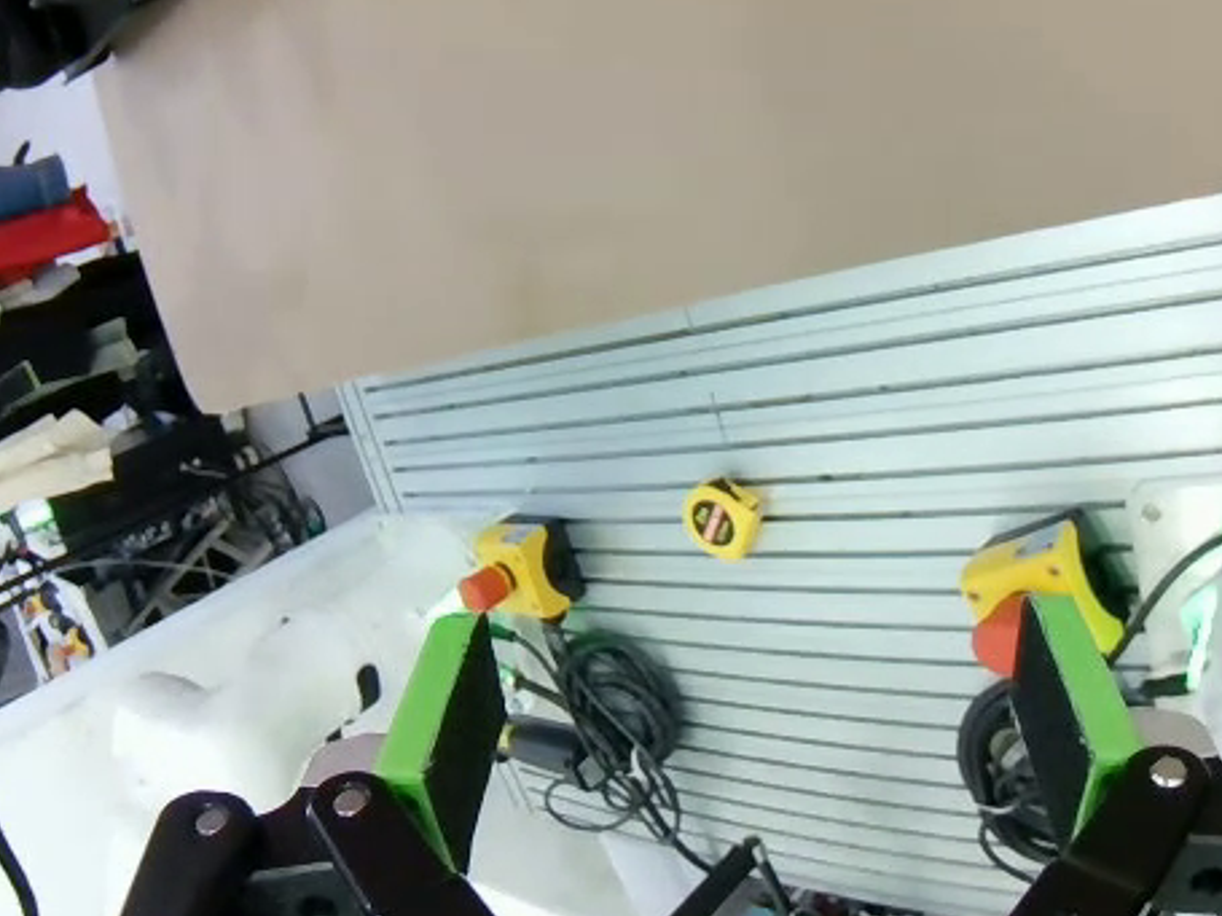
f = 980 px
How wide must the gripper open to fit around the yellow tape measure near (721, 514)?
0.061 m
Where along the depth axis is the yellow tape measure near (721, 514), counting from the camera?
0.725 m
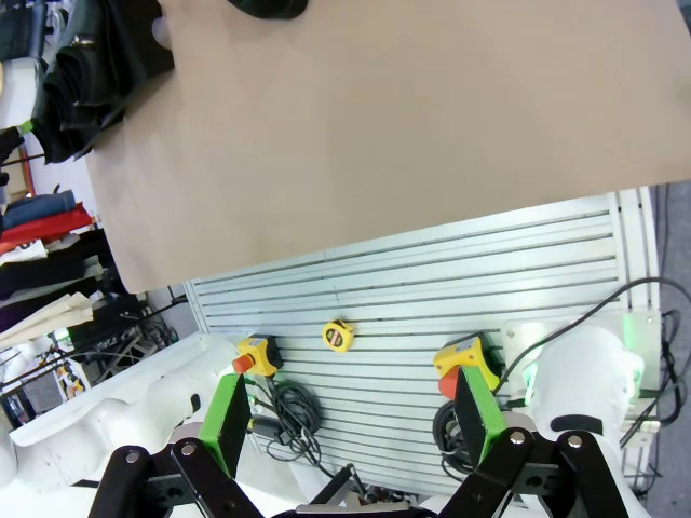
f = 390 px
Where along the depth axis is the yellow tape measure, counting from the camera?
0.718 m
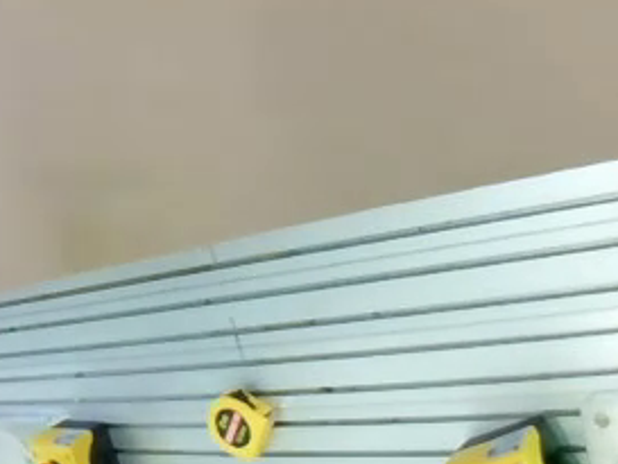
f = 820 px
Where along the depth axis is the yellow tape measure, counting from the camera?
0.720 m
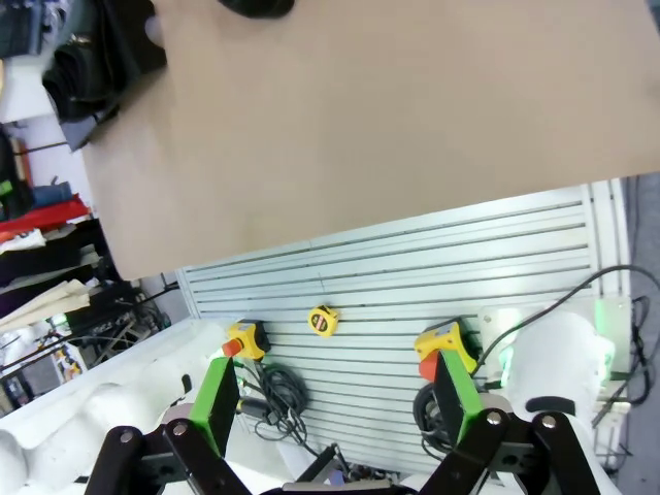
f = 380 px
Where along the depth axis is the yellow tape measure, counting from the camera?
0.720 m
